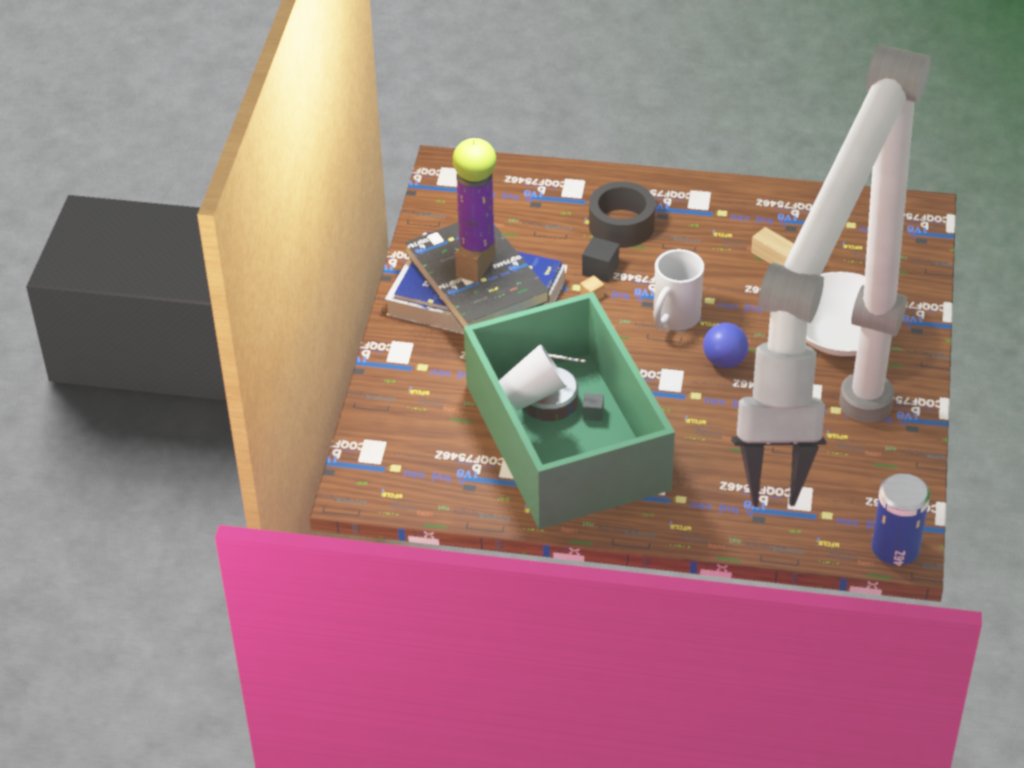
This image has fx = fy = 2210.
Before I pick it up, is the ball located at (725,345) wider than 0.1 meters?
(1) No (2) Yes
(1)
Before I pick it up, is the roll of tape wider than 0.08 meters?
(1) Yes (2) No
(1)
Before I pick it up, is the cup located at (532,379) wider than 0.04 meters?
(1) Yes (2) No
(1)
Length of the cup located at (532,379)?
(1) 0.05 meters (2) 0.08 meters
(2)
Can you tell how far the cup located at (532,379) is from the camera?
(1) 3.09 meters (2) 9.92 meters (3) 5.53 meters (4) 17.77 meters
(1)
